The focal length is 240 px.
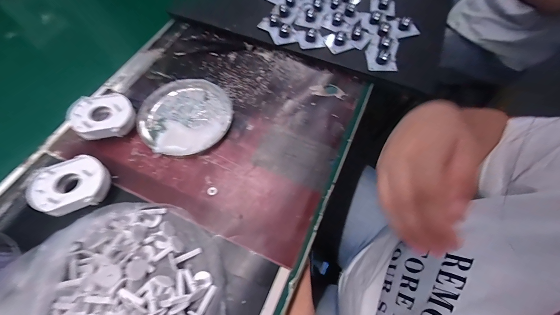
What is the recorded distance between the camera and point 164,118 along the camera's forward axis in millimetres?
354

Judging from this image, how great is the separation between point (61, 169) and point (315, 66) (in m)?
0.380

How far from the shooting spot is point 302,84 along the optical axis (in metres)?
0.385

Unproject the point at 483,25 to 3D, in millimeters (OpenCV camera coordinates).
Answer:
(595, -387, 696)

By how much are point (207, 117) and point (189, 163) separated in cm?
7.6

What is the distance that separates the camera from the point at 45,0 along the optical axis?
0.610 m

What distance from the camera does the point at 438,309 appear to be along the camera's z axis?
201 millimetres

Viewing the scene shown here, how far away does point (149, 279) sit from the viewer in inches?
10.10

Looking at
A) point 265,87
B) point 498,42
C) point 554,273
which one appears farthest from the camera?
point 498,42

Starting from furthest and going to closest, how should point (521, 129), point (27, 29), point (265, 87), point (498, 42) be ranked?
1. point (498, 42)
2. point (27, 29)
3. point (265, 87)
4. point (521, 129)

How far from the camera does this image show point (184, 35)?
0.436 metres

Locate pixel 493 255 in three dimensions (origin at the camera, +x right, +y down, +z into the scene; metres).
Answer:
(0.177, 0.082, 0.197)

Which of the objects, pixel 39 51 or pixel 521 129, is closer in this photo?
pixel 521 129

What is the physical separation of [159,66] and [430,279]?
47.0 cm

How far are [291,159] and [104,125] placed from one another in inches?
9.84

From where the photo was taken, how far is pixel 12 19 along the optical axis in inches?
21.70

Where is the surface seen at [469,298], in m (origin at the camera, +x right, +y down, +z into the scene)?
(0.152, 0.113, 0.190)

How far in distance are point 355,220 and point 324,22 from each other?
0.379 meters

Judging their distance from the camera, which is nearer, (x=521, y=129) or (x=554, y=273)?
(x=554, y=273)

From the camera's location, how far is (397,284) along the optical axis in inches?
10.10

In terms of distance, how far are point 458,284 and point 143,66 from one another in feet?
1.640

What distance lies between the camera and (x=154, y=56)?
16.09 inches

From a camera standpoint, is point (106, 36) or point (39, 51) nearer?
point (39, 51)
